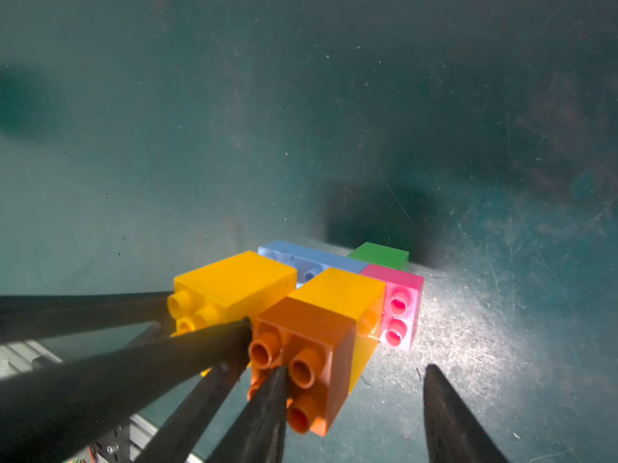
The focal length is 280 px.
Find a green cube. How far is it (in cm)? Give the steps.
Location: (371, 253)
Opposite edges: (356, 249), (407, 261)
Apparent size = sqrt((407 - 356)^2 + (261 - 249)^2) = 52 px
Real size ≈ 3.1 cm
Depth = focal length * real size / apparent size = 280 * 3.1 / 52 = 16.7 cm
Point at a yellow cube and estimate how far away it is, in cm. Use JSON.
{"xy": [223, 293], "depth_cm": 10.1}
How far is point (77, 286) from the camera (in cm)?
33.8
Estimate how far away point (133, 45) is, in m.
0.251
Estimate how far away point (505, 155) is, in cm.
16.0
